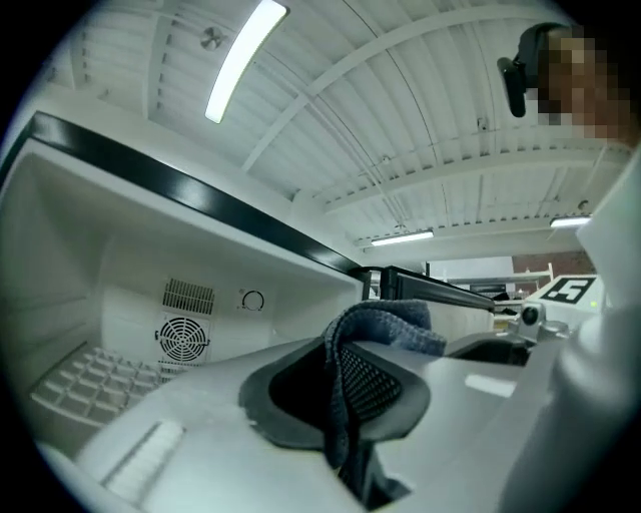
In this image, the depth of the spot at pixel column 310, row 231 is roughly 2.6 meters.
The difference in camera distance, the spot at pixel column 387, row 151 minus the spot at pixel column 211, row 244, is 1.4 meters.
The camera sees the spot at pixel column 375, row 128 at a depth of 1.3 meters.
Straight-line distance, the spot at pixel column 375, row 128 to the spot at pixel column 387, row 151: 0.3 meters.
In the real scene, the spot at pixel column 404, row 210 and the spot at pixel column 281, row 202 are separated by 2.1 meters, point to point.
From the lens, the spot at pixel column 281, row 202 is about 2.4 meters away.
